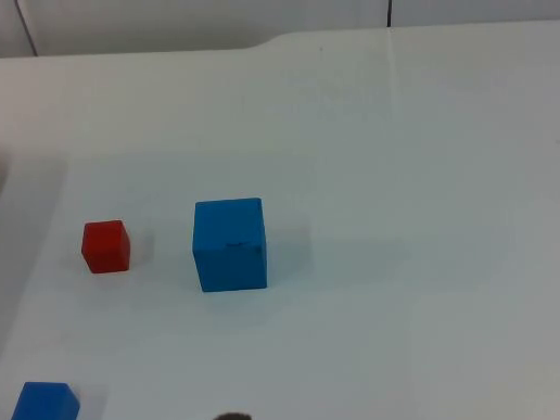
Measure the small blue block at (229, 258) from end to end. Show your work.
True span ≈ 6.7 cm
Edge pixels: (226, 200), (232, 290)
Span in pixels = sqrt((232 - 226)^2 + (290 - 200)^2) = 90 px
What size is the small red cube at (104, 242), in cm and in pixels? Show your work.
True span ≈ 3.9 cm
Edge pixels: (103, 221), (107, 271)
Span in pixels = sqrt((107 - 103)^2 + (271 - 221)^2) = 50 px
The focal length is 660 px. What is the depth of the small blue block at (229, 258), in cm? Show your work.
Depth = focal length * true span / span in pixels = 660 * 6.7 / 90 = 49.1 cm
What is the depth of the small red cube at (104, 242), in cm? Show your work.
Depth = focal length * true span / span in pixels = 660 * 3.9 / 50 = 51.5 cm
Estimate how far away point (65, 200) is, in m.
0.58
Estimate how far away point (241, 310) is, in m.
0.49
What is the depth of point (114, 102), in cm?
66.8
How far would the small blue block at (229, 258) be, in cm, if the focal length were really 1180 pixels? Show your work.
Depth = focal length * true span / span in pixels = 1180 * 6.7 / 90 = 87.8 cm
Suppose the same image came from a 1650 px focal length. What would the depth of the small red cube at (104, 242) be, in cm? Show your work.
Depth = focal length * true span / span in pixels = 1650 * 3.9 / 50 = 128.7 cm
